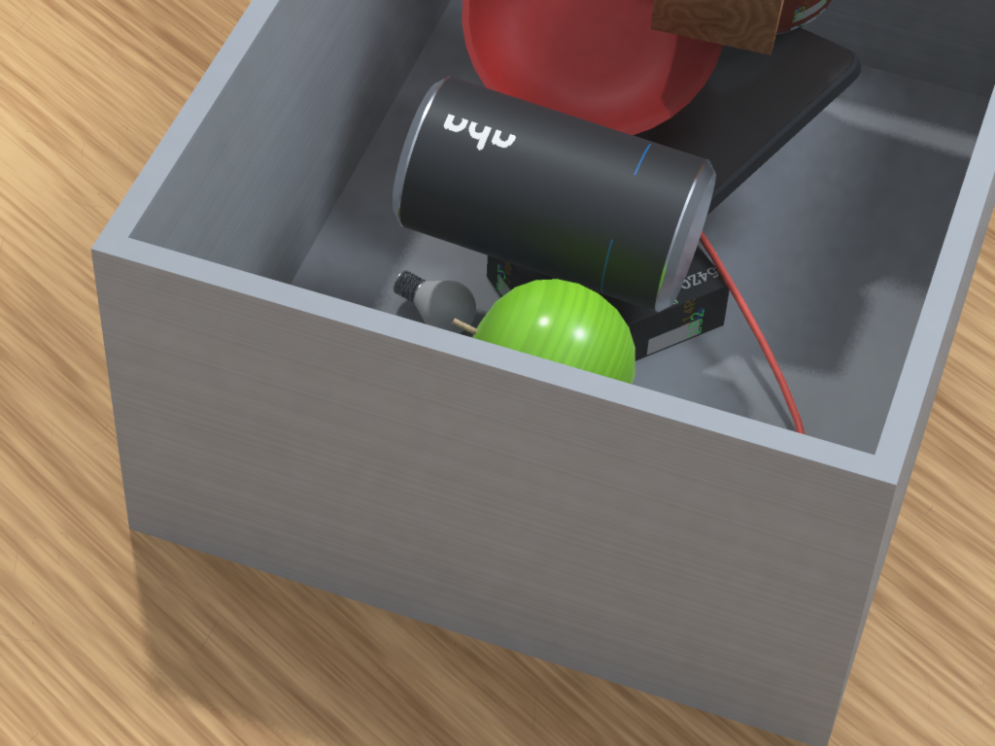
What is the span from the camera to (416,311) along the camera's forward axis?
1077mm

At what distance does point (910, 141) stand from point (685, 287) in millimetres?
175

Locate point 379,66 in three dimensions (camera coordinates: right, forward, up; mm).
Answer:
(-55, 1125, 144)

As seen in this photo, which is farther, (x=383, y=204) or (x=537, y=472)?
(x=383, y=204)

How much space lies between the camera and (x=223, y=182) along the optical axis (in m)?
0.957

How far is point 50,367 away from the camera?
105.2 centimetres

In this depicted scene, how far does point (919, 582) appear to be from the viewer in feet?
3.260

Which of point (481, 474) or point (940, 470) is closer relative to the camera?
point (481, 474)

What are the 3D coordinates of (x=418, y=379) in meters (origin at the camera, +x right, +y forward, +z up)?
(-0.028, 0.858, -0.002)

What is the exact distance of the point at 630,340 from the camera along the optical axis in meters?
0.946

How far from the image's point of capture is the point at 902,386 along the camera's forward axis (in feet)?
2.752

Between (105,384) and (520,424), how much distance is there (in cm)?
26.2

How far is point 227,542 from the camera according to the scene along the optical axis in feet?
3.212

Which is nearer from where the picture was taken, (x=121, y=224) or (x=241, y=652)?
(x=121, y=224)

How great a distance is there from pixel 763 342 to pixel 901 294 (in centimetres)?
9.1

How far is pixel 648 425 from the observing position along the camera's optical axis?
2.731 ft

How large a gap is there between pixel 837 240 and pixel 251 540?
32.3 centimetres
